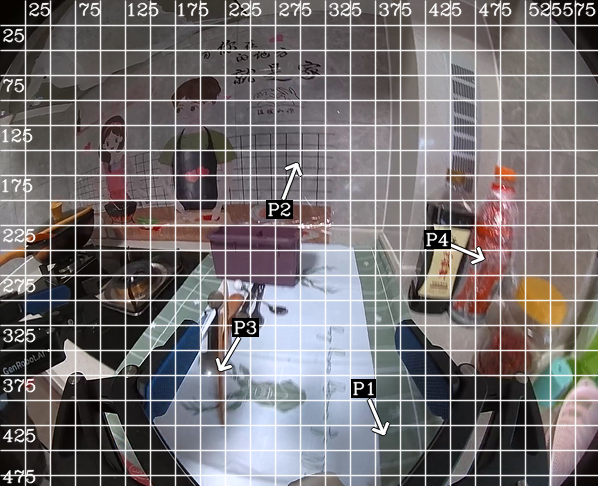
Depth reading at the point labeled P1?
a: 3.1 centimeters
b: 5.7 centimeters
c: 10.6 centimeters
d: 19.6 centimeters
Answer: d: 19.6 centimeters
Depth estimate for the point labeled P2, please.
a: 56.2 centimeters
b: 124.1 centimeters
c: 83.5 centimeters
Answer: a: 56.2 centimeters
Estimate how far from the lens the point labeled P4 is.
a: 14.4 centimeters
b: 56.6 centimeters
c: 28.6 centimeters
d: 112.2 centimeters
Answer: c: 28.6 centimeters
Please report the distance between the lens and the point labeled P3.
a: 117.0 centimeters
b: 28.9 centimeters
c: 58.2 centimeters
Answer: b: 28.9 centimeters
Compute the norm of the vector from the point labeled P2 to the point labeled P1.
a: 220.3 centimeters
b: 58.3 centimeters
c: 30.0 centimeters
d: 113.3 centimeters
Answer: b: 58.3 centimeters
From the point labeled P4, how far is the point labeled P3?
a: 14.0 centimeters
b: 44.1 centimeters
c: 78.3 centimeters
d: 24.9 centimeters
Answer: b: 44.1 centimeters
